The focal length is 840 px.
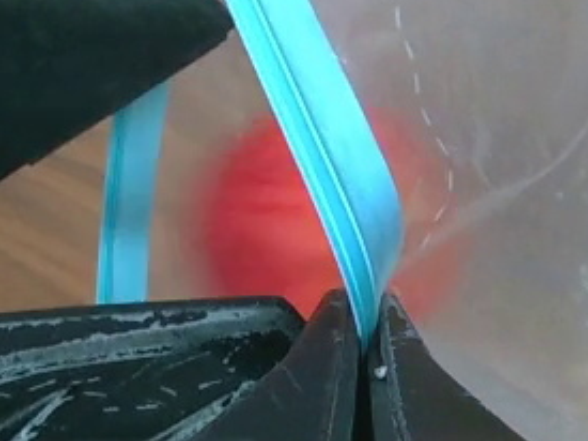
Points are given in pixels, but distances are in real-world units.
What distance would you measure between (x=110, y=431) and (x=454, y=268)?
0.231 metres

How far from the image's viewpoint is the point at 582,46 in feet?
0.994

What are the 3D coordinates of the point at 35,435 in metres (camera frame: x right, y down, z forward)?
(-0.034, 0.028, 0.115)

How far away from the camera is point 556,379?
32.4 centimetres

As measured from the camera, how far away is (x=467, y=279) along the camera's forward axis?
330 mm

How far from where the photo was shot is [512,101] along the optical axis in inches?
12.40

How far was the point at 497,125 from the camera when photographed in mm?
318

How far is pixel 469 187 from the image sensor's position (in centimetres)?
32.3

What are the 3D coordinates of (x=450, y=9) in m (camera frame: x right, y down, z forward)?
(0.061, -0.082, 0.321)

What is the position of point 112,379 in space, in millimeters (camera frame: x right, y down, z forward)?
(-25, 22, 121)

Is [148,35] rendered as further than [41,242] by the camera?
No

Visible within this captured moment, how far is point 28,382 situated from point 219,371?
0.026m

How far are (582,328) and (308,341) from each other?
231 mm

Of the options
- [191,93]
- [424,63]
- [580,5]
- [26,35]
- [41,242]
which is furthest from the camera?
[41,242]

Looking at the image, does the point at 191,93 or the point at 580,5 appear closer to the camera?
the point at 580,5

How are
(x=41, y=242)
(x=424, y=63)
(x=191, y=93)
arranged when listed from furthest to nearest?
(x=41, y=242) > (x=191, y=93) > (x=424, y=63)

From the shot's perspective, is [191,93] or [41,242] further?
[41,242]

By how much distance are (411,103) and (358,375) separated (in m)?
0.232

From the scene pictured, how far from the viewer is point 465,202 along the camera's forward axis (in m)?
0.325

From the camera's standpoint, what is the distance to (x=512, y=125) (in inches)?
12.44

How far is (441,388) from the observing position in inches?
3.85

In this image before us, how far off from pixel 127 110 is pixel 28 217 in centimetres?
28.5
